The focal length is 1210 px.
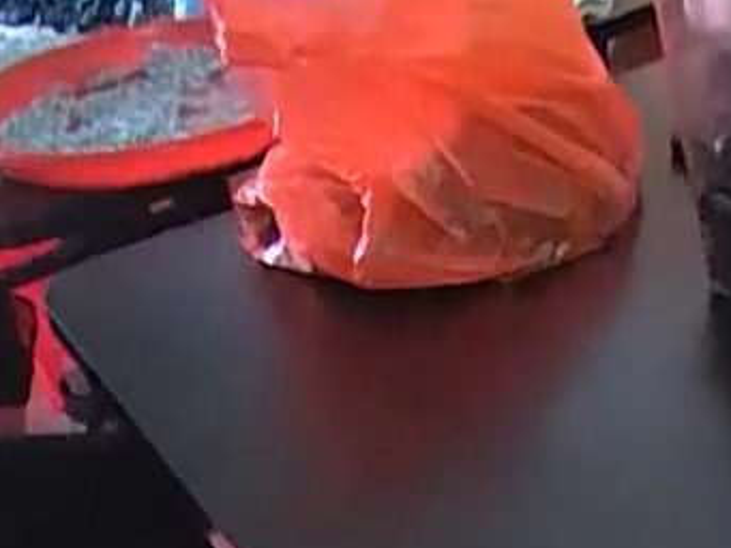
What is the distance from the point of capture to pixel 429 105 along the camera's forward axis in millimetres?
494

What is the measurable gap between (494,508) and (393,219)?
0.803 ft

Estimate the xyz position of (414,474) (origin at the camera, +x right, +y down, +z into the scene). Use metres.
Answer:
(0.029, 0.115, 0.694)

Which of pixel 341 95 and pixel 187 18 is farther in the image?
pixel 187 18

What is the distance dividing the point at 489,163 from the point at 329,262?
8.2 centimetres

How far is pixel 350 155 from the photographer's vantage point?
20.19 inches

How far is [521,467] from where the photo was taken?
2.174ft

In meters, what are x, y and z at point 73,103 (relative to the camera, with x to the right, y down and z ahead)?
(-0.188, -0.110, 0.793)

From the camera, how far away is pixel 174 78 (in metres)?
0.804

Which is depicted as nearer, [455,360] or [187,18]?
[455,360]

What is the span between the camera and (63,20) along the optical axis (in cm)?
98.3

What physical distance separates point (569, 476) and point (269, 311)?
0.609 feet

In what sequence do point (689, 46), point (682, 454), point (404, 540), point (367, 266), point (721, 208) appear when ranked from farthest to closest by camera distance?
point (689, 46)
point (404, 540)
point (682, 454)
point (367, 266)
point (721, 208)

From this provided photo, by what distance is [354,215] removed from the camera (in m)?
0.526

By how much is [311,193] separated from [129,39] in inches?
15.26

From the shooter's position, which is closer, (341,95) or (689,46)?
(341,95)

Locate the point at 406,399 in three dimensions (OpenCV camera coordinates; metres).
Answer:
(0.023, 0.069, 0.666)

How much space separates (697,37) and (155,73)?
36.2 centimetres

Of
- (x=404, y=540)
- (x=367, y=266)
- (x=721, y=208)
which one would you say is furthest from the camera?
(x=404, y=540)

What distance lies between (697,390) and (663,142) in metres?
0.127

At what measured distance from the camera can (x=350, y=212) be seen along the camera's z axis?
0.527 metres

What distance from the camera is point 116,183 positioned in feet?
2.206

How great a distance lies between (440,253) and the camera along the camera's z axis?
49.8 centimetres
